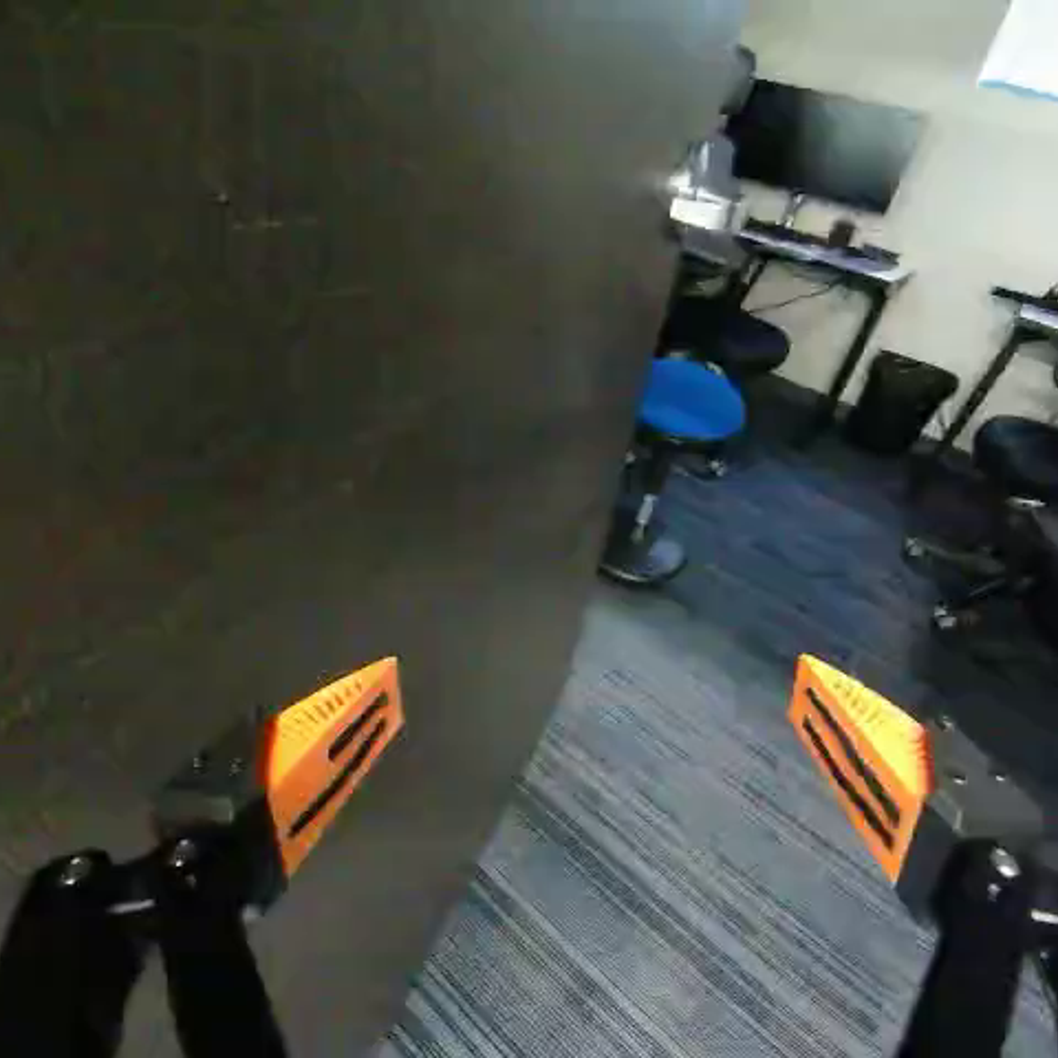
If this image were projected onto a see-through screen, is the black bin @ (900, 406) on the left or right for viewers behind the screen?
Left.
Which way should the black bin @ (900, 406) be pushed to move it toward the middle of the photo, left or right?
Left.
